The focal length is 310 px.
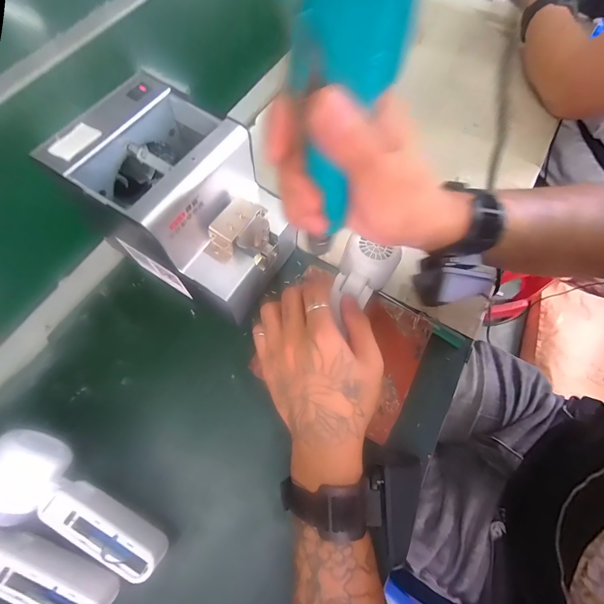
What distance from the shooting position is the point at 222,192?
291 millimetres

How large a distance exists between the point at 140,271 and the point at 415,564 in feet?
1.692

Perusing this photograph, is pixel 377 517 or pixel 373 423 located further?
pixel 373 423

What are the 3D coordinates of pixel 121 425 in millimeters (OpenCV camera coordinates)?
(-177, 121, 300)

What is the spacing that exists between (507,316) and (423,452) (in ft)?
2.990

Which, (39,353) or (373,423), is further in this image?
(39,353)

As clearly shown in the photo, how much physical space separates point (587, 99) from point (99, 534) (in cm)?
78.8

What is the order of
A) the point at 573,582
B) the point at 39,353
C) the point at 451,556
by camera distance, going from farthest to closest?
the point at 451,556 > the point at 39,353 > the point at 573,582

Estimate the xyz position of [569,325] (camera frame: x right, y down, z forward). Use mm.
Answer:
(886, 77, 1017)

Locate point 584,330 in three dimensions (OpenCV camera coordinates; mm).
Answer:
(921, 93, 1004)

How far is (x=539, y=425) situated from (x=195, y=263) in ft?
1.497

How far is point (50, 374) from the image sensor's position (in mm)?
310

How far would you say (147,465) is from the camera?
288 millimetres

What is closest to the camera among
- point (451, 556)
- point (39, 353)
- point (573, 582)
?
point (573, 582)

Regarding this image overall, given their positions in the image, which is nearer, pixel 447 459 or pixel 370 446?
pixel 370 446

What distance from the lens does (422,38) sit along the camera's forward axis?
0.542 m

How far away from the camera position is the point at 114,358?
1.080 feet

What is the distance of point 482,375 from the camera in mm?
428

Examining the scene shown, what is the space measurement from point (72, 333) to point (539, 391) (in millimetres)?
594

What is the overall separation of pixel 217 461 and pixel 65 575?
12.9 cm

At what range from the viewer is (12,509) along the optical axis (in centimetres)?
23.7

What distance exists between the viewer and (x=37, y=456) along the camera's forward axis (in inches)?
10.26

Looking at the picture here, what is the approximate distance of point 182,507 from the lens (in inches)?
11.23
